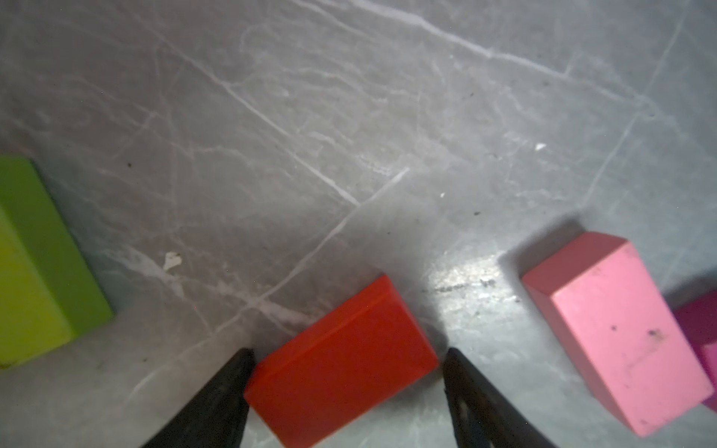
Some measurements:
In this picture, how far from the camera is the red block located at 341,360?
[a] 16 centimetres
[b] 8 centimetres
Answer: b
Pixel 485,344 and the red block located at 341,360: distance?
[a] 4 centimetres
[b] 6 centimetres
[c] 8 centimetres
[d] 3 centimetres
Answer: b
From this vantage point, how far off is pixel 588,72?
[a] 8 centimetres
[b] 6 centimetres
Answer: a
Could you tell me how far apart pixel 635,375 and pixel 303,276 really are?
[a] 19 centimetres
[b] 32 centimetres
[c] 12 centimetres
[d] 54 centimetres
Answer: c
